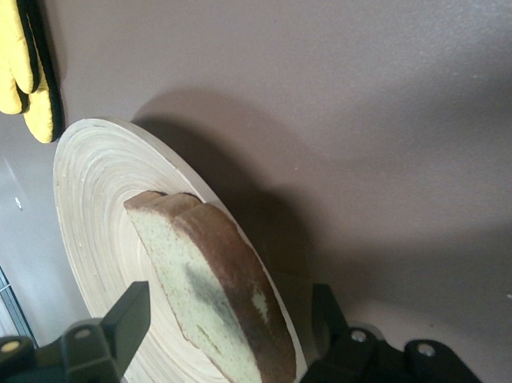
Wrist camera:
**What's the move from fingertips to the plate @ [96, 191], per gripper axis? (in centimeters)**
left by 12.7 cm, up by 3.0 cm, forward by 13.6 cm

**Specify the displacement of the fingertips to the bread @ [210, 287], resolved along the gripper's left-right, up-down and forward-back axes. (in centimeters)**
left by 1.0 cm, up by 0.9 cm, back by 0.7 cm

